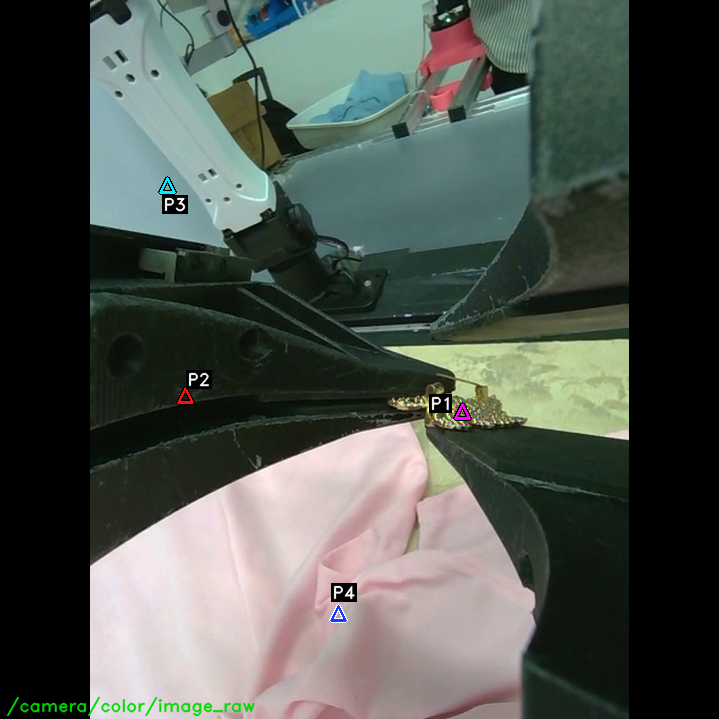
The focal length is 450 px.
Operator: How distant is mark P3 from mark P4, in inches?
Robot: About 27.7 inches
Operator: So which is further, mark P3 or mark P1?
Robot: Mark P3
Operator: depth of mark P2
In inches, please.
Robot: About 3.8 inches
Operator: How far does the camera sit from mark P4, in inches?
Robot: About 11.3 inches
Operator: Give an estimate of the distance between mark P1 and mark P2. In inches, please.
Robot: About 3.2 inches
